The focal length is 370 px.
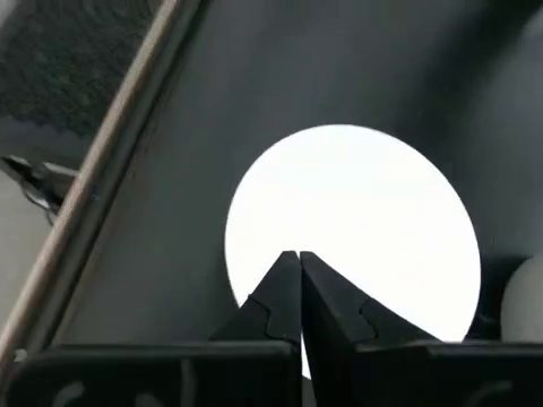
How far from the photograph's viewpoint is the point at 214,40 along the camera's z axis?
0.304m

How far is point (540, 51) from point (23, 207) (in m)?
1.129

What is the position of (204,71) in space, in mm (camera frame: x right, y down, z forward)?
(-54, -106, 293)

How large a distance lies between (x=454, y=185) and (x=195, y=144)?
0.211m

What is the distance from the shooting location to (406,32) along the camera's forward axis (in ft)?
1.131

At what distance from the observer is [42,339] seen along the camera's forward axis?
207 mm

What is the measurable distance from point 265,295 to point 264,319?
0.39 inches

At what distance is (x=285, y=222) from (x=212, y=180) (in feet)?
0.252

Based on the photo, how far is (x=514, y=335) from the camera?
25.5cm

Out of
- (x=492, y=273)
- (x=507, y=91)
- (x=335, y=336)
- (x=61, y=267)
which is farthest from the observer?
(x=507, y=91)

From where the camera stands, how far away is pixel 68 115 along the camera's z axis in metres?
0.503

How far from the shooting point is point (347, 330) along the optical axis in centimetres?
6.3

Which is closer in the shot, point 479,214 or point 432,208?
point 432,208

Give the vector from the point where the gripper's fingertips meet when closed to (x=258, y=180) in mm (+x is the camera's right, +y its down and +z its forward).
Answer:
(-16, -33, 101)

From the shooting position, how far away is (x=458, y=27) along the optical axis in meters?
0.358

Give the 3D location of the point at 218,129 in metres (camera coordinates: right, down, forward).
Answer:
(-0.040, -0.056, 0.280)

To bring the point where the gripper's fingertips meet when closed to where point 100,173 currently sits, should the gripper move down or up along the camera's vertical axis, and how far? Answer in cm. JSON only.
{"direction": "up", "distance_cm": 4.0}

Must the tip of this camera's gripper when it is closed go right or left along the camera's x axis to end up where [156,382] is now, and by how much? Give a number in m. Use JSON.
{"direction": "left", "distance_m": 0.019}

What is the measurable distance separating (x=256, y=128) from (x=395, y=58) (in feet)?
0.495

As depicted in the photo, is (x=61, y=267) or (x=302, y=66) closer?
(x=61, y=267)

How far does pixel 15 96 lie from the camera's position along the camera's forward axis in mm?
498

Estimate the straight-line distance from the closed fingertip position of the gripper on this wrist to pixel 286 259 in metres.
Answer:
0.013

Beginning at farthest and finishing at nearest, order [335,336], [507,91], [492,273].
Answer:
1. [507,91]
2. [492,273]
3. [335,336]

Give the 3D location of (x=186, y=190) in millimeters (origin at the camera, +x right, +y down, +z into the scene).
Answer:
(-61, -9, 261)

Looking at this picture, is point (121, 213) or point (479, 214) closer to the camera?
point (121, 213)

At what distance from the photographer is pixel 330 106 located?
0.304 m
